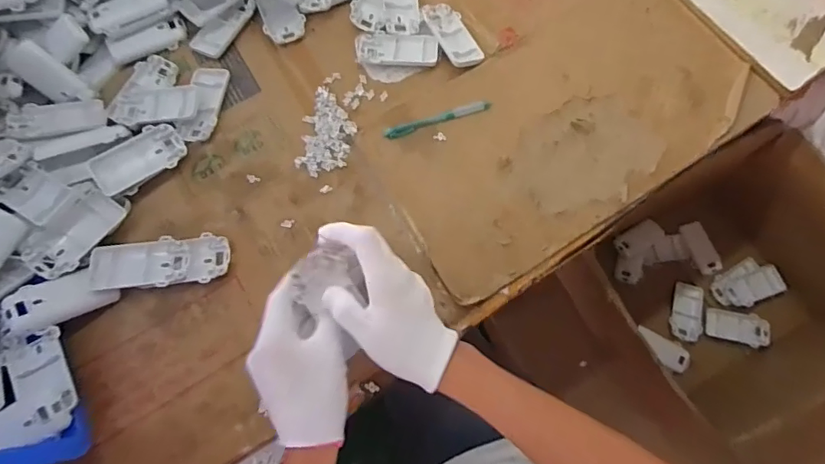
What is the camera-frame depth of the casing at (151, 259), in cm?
54.0
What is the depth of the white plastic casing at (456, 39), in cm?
64.0
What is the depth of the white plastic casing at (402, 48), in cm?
63.9
